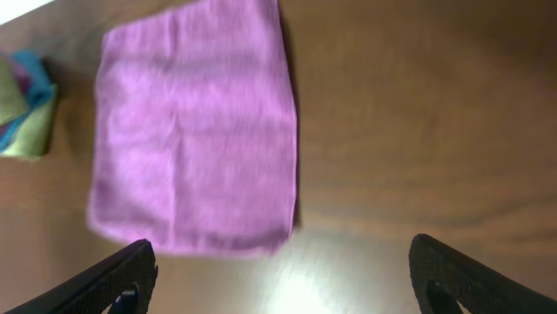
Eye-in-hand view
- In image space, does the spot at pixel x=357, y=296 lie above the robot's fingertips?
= no
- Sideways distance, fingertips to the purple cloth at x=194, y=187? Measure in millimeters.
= 96 left
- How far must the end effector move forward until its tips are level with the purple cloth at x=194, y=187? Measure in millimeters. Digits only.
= 211
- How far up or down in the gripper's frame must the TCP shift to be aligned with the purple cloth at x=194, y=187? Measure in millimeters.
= 99 down
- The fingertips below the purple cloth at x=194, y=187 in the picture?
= yes
